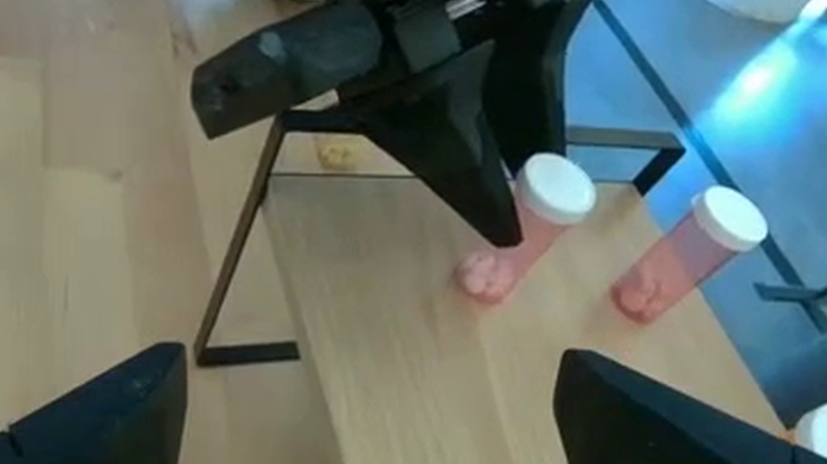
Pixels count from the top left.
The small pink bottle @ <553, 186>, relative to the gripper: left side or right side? Right
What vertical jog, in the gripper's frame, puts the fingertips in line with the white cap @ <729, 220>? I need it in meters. Down by 0.026 metres
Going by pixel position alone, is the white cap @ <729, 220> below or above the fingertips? Above
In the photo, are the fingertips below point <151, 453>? No
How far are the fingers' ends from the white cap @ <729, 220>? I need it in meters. Approx. 0.227 metres
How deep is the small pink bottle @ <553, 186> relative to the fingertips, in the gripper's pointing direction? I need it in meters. Approx. 0.164 metres
